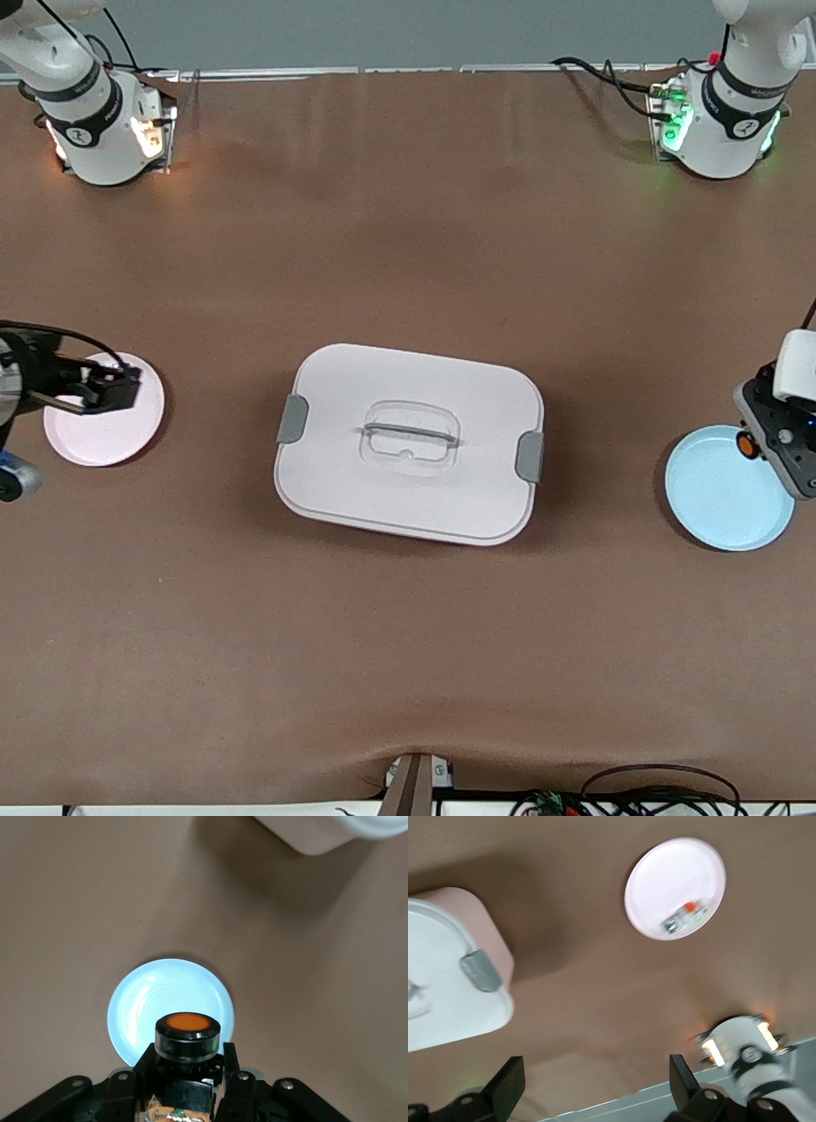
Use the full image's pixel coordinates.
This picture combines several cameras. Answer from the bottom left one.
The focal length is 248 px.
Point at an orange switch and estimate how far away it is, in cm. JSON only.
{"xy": [187, 1036], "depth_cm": 12.4}
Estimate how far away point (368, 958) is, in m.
0.407
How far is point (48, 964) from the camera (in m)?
0.358
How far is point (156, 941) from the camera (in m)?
0.370
